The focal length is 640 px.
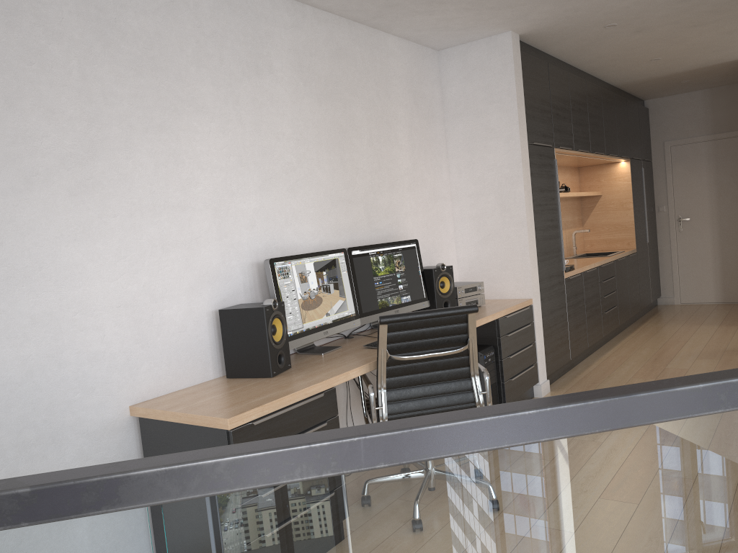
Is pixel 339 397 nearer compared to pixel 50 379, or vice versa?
pixel 50 379

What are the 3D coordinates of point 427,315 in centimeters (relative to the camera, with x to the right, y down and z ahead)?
(26, 17, 284)

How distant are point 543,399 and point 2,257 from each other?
6.72 feet

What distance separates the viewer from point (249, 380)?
290cm

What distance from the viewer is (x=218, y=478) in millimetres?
832

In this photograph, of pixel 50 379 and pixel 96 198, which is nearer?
pixel 50 379

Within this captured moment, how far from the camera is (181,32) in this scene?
116 inches

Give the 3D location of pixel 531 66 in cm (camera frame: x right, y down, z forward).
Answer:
(125, -162, 492)

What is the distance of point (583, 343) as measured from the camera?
5694 mm

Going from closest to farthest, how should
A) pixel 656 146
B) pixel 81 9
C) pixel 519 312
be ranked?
pixel 81 9 → pixel 519 312 → pixel 656 146

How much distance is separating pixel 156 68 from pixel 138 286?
965 millimetres

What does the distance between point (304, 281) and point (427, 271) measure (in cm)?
122

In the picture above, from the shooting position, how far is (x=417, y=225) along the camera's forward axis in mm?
4593

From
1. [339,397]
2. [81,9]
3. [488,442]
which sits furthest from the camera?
[339,397]

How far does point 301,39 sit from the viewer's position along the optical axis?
363 cm

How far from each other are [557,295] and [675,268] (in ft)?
13.3

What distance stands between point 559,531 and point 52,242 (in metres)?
2.14

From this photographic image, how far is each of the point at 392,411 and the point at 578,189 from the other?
219 inches

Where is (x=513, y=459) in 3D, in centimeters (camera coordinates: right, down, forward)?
(21, 27, 93)

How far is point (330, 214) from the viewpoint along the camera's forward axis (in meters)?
3.78

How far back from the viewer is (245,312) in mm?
2918

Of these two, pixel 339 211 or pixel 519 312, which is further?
pixel 519 312

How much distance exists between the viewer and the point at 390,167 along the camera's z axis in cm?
433
